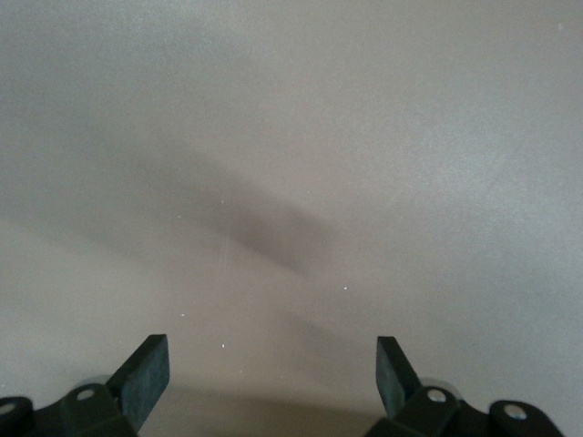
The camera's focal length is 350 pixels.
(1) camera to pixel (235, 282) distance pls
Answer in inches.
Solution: Maybe 9.1 inches.
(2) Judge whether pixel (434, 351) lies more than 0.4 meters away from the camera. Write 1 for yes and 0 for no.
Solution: 0
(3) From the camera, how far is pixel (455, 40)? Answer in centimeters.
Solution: Around 18.6 centimeters.
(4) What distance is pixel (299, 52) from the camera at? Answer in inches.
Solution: Depth: 7.5 inches.
